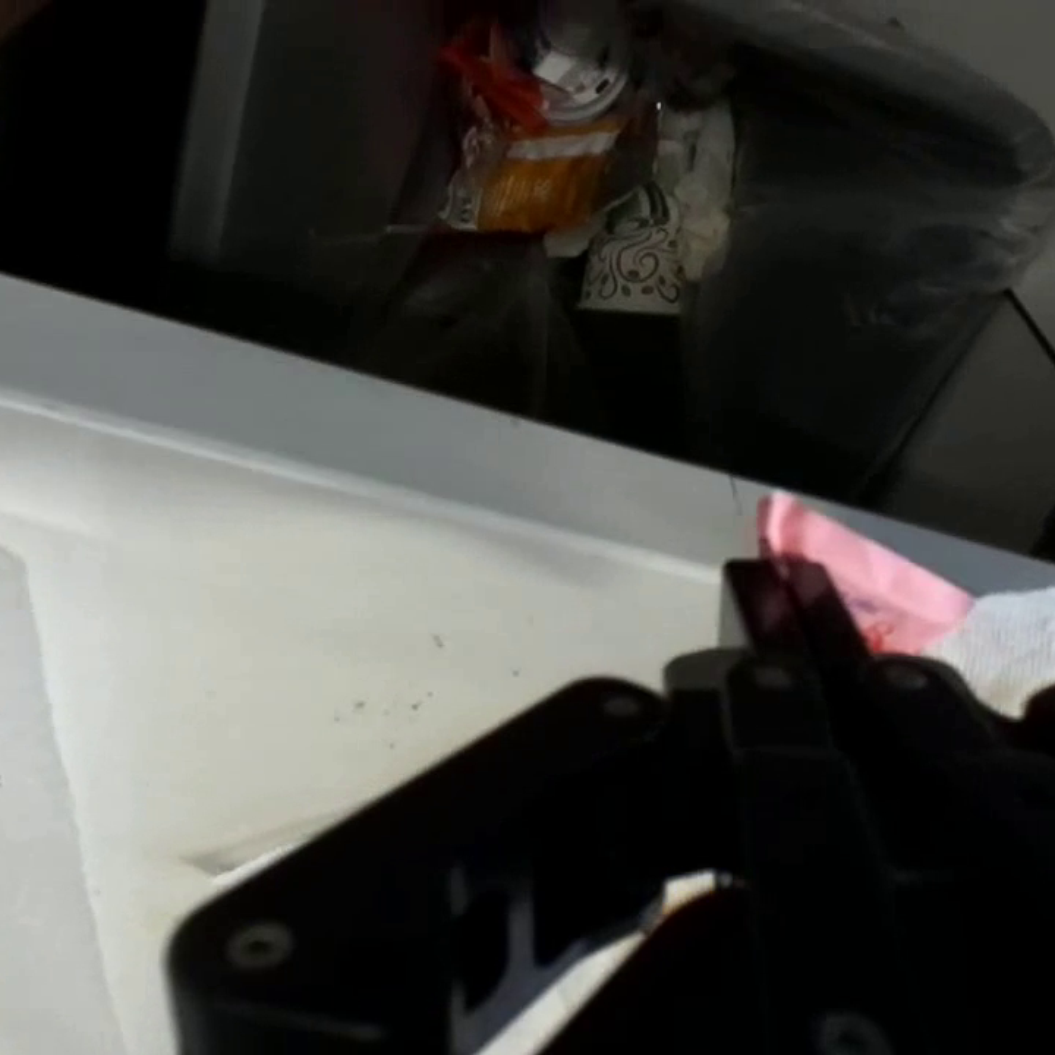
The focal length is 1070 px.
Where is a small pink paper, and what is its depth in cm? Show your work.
Location: (885, 582)
Edges: (759, 533), (946, 635)
Size in the image = sqrt((946 - 759)^2 + (635 - 533)^2) = 213 px
Actual size: about 3.6 cm
Depth = focal length * actual size / size in the image = 1070 * 3.6 / 213 = 18.1 cm
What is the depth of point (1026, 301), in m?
0.529
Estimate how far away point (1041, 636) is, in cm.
24.7
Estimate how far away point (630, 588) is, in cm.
23.2
